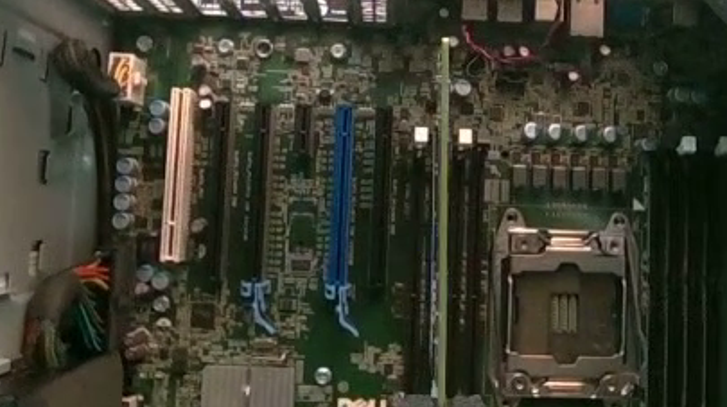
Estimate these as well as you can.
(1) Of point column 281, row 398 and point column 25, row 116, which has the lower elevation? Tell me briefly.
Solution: Point column 281, row 398 is lower.
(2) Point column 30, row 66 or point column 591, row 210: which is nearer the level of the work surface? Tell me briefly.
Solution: Point column 591, row 210 is lower.
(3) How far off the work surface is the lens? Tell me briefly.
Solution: The camera is at 36.4 centimetres.
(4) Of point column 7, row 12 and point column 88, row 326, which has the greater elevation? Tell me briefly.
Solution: Point column 7, row 12 is higher.
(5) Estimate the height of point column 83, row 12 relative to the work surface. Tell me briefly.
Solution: It's 3.9 centimetres up.
